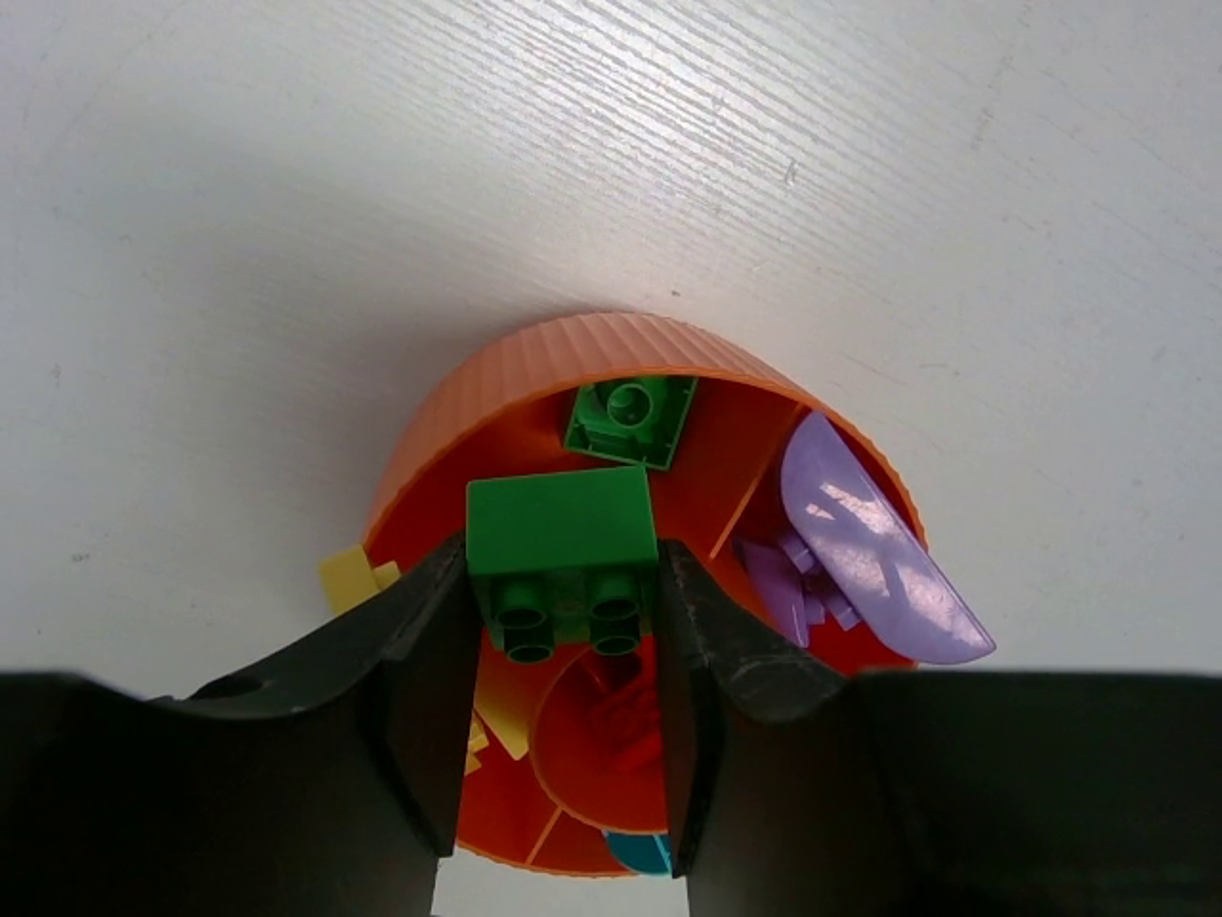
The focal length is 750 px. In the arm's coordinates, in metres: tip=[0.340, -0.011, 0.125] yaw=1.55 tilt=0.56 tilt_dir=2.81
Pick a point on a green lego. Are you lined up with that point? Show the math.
Green lego: at (562, 545)
Where the gripper would land: (569, 550)
Error right in the image ≈ -0.004 m
Error up in the image ≈ 0.011 m
Image right, in the arm's axes = (cos(yaw), sin(yaw)) = (cos(1.55), sin(1.55)) = (0.021, 1.000)
Image up, in the arm's axes = (-sin(yaw), cos(yaw)) = (-1.000, 0.021)
Move = error right × image right + error up × image up = -0.004 × (0.021, 1.000) + 0.011 × (-1.000, 0.021) = (-0.011, -0.004) m
Target = tip + move = (0.340, -0.011) + (-0.011, -0.004) = (0.329, -0.015) m
Length of the move = √((-0.011)² + (-0.004)²) = 0.012 m
Lined up (within 0.02 m)? 0.012 < 0.02, so yes
